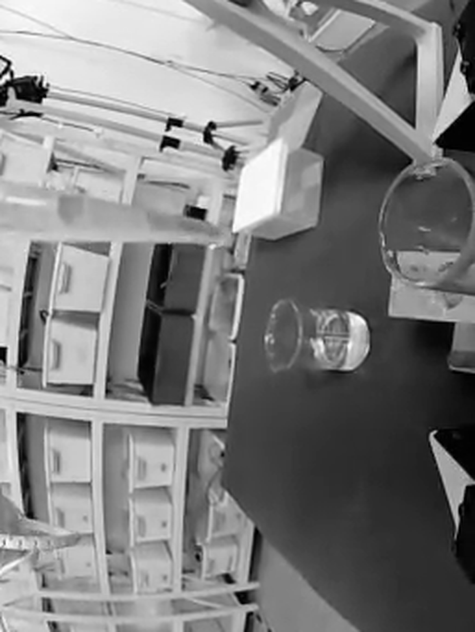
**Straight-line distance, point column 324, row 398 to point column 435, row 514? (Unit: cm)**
About 18.6 cm apart.

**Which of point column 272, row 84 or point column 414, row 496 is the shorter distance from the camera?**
point column 414, row 496

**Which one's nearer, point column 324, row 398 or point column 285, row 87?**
Looks like point column 324, row 398.

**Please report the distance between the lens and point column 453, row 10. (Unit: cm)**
I'd say 25.6 cm.

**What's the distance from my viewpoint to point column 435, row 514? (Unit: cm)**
It's roughly 25.4 cm from the lens.

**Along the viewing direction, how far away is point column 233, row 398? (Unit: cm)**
It's about 65.5 cm away.

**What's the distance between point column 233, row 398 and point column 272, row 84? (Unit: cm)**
Around 238.1 cm.

